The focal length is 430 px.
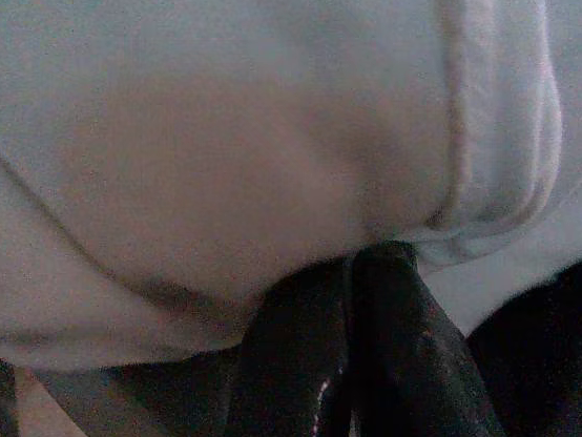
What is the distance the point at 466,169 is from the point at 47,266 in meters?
0.066

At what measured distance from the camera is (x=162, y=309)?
0.077 m

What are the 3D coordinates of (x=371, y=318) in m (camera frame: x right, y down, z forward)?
(0.012, 0.015, 0.062)

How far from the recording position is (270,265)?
0.209 ft

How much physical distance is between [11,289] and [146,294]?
0.020 meters

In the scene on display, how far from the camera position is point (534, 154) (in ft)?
0.199

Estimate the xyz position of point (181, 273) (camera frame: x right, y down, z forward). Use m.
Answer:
(-0.017, 0.009, 0.068)

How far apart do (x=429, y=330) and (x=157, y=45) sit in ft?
0.180

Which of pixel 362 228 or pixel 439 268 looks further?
pixel 439 268

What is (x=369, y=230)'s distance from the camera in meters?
0.065

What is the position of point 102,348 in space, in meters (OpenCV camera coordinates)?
(-0.038, 0.026, 0.086)

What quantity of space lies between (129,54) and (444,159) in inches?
1.81

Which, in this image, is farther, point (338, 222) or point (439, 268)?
point (439, 268)

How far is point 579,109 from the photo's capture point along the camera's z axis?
0.220 ft

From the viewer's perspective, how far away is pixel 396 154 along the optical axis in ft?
0.192

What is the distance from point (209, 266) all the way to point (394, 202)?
0.030m

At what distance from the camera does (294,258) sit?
6.3 cm

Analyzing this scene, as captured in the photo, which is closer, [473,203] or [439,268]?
[473,203]

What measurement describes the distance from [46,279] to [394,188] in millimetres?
56

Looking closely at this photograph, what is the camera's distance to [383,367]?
0.194 feet

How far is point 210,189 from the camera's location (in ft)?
0.200
